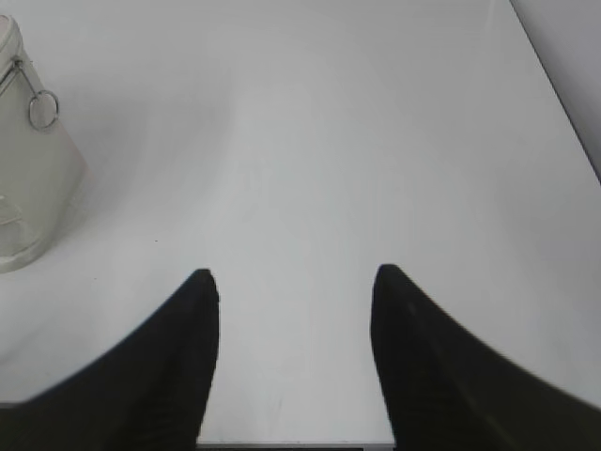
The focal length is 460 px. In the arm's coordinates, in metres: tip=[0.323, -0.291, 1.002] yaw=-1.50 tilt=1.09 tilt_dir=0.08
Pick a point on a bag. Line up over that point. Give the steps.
Bag: at (28, 178)
Spot straight below the gripper: below the picture
Error right in the picture: about -0.204 m
Error up in the picture: about 0.187 m
Picture right, in the arm's axes = (cos(yaw), sin(yaw)) = (cos(-1.50), sin(-1.50)) = (0.071, -0.997)
Picture up, in the arm's axes = (-sin(yaw), cos(yaw)) = (0.997, 0.071)
Move = error right * picture right + error up * picture up = -0.204 * (0.071, -0.997) + 0.187 * (0.997, 0.071) = (0.172, 0.217) m
Target = tip + move = (0.323, -0.291) + (0.172, 0.217) = (0.495, -0.074) m
Length of the move = sqrt(0.172^2 + 0.217^2) = 0.277 m
Lined up before the move (within 0.02 m)? 0.277 >= 0.02, so no
